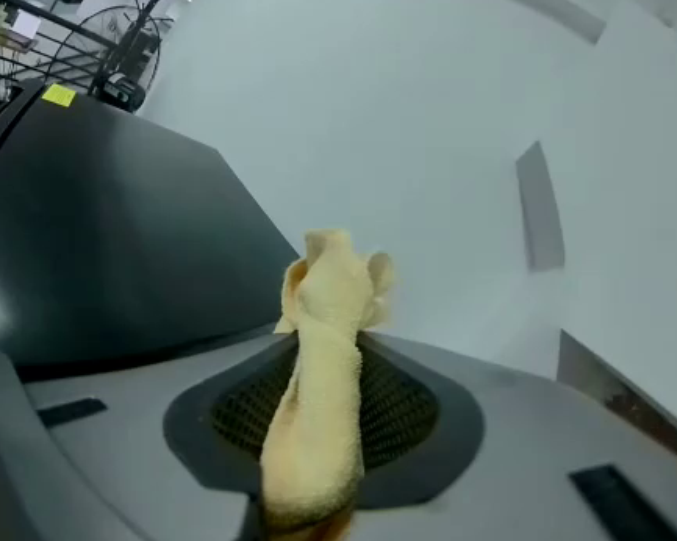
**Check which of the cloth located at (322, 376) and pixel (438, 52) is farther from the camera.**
pixel (438, 52)

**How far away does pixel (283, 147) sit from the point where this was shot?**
0.636 m

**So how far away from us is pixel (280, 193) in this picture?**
0.652 m

